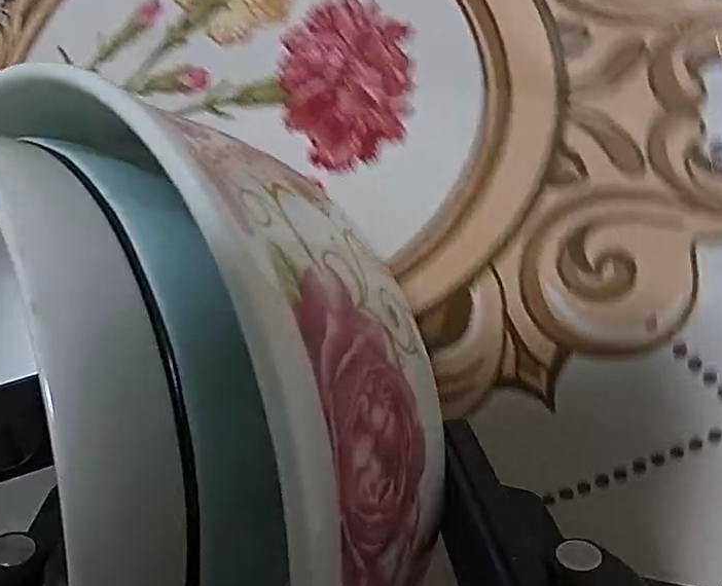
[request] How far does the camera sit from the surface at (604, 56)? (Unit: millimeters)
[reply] 130 millimeters.
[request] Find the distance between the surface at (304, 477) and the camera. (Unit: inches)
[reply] 2.8 inches.
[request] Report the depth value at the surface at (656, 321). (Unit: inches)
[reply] 5.1 inches.
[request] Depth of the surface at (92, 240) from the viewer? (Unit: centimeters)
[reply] 7.6 centimeters.
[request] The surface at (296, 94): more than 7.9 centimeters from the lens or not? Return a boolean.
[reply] True
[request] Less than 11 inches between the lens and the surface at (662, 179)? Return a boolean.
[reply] True
